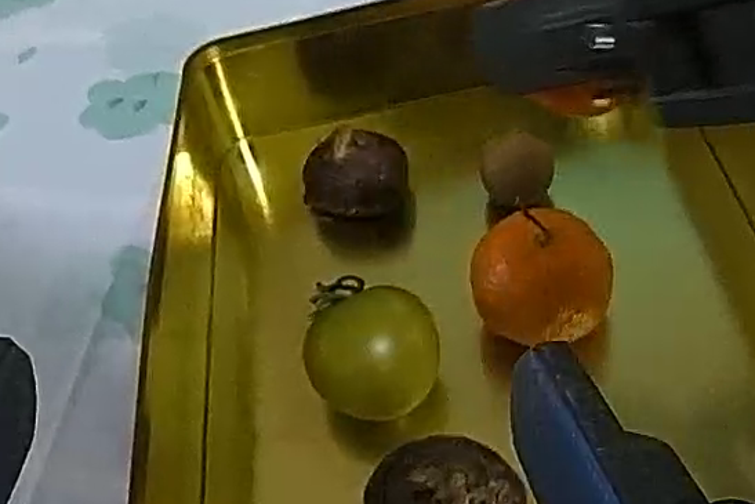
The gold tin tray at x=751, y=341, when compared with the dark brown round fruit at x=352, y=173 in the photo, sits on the right.
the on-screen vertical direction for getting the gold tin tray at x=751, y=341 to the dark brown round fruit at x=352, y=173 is up
